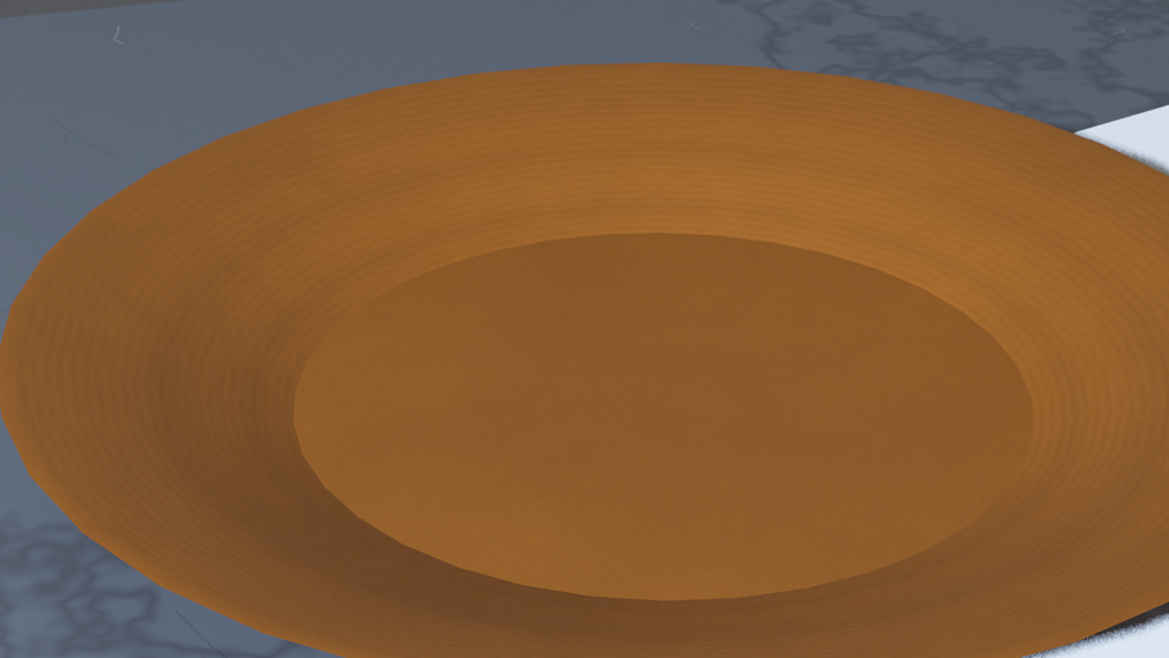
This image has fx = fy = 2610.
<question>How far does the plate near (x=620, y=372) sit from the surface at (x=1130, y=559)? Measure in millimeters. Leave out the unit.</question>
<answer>101</answer>
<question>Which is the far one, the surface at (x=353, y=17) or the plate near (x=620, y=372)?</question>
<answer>surface at (x=353, y=17)</answer>
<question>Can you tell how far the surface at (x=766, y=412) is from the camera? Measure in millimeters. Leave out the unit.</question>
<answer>411</answer>
